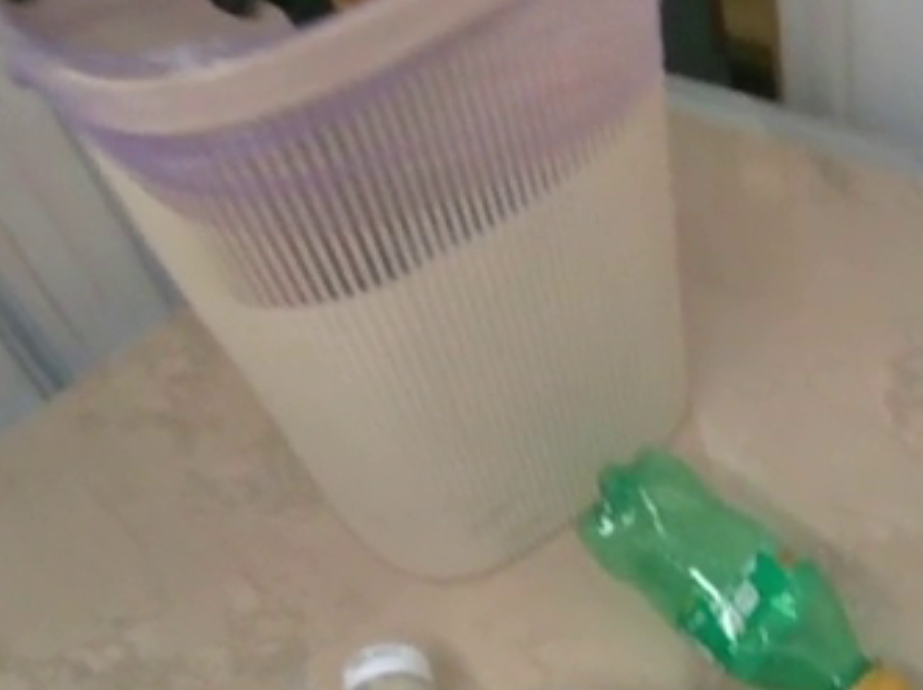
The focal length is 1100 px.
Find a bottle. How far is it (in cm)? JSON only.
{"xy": [760, 608], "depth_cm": 45.0}
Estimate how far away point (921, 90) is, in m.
0.785
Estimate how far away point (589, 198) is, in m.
0.452
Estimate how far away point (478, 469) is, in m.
0.508
